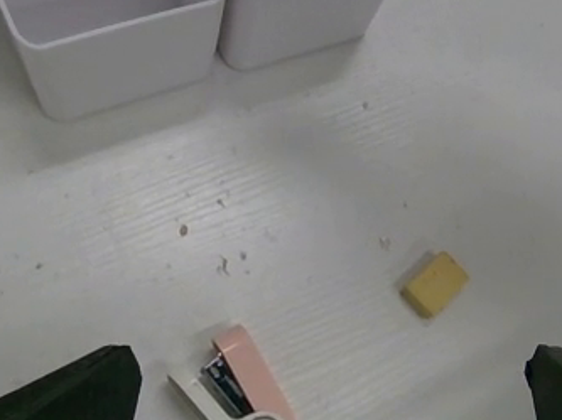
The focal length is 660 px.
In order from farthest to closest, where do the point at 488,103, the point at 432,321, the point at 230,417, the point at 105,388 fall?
the point at 488,103
the point at 432,321
the point at 230,417
the point at 105,388

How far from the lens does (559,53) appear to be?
1.411 ft

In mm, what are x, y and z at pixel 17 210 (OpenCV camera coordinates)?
(-126, 1, 336)

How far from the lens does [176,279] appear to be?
1.106 feet

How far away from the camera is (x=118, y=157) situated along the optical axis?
1.159 feet

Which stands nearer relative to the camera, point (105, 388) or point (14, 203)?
point (105, 388)

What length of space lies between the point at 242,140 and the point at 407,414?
171 millimetres

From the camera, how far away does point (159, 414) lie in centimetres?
31.4

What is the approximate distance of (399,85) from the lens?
0.40 meters

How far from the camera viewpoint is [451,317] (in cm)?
35.5

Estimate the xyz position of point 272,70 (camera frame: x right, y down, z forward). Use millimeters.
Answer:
(-4, -78, 386)

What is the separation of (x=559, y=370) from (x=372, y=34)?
31.4 centimetres

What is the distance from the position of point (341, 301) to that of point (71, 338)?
5.29 inches

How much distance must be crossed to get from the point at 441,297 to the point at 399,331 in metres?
0.03

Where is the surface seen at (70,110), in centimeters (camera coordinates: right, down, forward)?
(-10.3, -4.8, 34.7)

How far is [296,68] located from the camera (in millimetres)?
389

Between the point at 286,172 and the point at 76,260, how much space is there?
116 millimetres

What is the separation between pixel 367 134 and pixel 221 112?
0.270 feet

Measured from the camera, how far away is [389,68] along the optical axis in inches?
15.79

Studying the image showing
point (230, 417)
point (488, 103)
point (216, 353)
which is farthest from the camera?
point (488, 103)

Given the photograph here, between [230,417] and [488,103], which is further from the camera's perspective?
[488,103]

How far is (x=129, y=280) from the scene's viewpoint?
33.3cm

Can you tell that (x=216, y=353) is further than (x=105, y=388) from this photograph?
Yes
